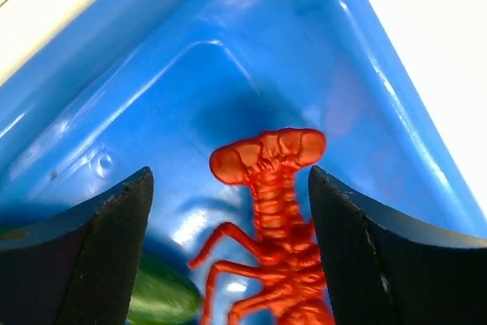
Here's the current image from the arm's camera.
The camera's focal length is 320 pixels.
my fingertips and the green pepper near (x=165, y=297), less than 7 inches apart? (Y/N) Answer: Y
